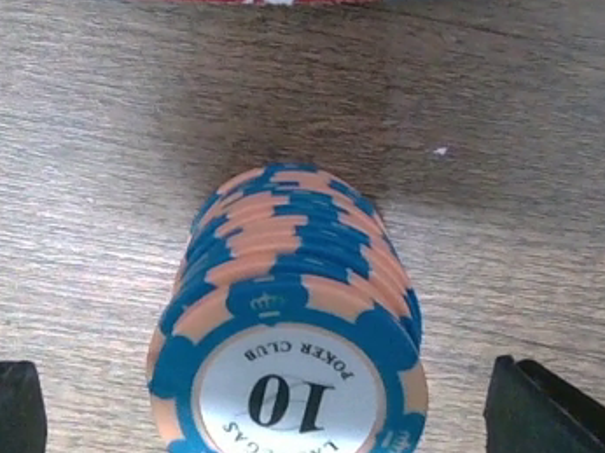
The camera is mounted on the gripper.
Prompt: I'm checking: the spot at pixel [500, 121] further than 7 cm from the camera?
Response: yes

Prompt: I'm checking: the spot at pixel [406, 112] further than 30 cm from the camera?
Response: no

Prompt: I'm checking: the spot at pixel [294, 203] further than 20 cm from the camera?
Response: no

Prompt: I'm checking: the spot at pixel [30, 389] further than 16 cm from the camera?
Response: no

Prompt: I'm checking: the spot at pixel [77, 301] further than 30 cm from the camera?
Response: no

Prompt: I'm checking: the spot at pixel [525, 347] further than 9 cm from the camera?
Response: yes

